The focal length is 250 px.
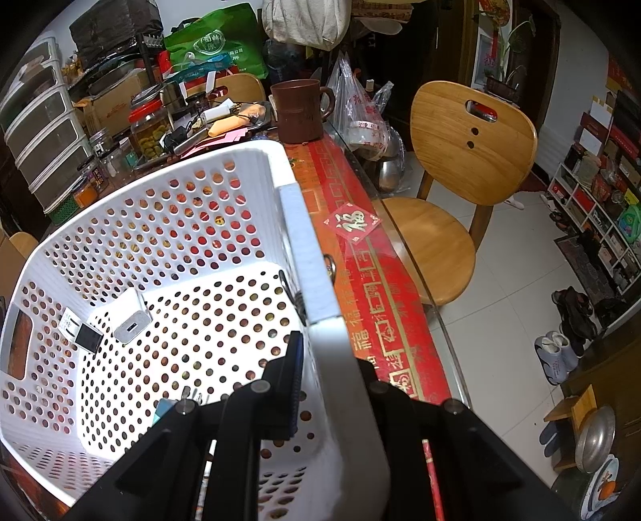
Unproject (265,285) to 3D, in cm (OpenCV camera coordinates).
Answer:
(-4.8, 0.9, 22.3)

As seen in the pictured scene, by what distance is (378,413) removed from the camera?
0.068 meters

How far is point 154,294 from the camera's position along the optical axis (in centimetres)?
22.0

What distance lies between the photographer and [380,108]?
0.619m

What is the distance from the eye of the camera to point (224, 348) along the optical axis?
0.187 metres

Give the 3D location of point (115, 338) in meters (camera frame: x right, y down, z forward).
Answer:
(-0.200, 0.062, 0.176)

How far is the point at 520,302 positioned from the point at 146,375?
145.4 centimetres

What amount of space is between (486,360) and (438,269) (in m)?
0.558

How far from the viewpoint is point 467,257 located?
0.696 metres

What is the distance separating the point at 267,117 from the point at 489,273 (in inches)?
49.10

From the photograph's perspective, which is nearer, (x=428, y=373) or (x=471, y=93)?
(x=428, y=373)

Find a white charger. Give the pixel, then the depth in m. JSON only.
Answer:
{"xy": [132, 320], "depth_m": 0.184}

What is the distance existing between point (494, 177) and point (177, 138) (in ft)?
2.676

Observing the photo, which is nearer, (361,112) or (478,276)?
(361,112)

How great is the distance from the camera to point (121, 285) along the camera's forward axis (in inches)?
8.21

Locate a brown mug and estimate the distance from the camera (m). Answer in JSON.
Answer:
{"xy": [298, 112], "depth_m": 0.360}

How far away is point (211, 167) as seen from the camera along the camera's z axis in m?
0.155

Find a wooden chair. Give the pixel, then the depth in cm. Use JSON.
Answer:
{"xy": [460, 160], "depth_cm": 60.9}

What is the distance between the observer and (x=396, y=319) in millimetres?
206

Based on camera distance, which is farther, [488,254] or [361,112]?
[488,254]
